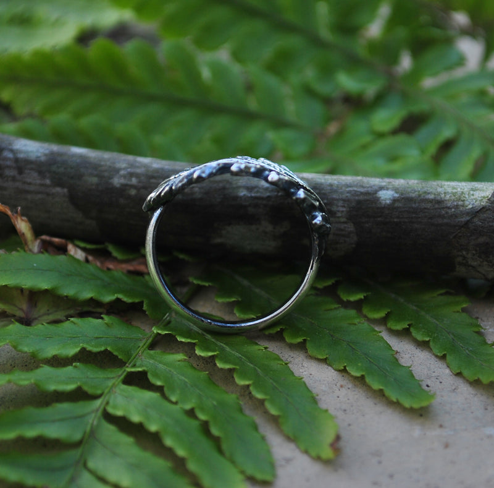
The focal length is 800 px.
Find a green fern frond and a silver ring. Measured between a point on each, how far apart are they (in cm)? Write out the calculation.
Green fern frond: pixel (323, 331), depth ≈ 9.1 cm
Silver ring: pixel (252, 171), depth ≈ 9.0 cm
Difference in the image plane ≈ 2.0 cm
Depth difference = 9.1 − 9.0 = 0.1 cm
Straight-line distance = √(difference in the image plane² + depth difference²) = √(2.0² + 0.1²) = 2.0 cm
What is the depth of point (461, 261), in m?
0.09
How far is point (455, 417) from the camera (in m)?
0.08
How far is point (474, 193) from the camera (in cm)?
9.2
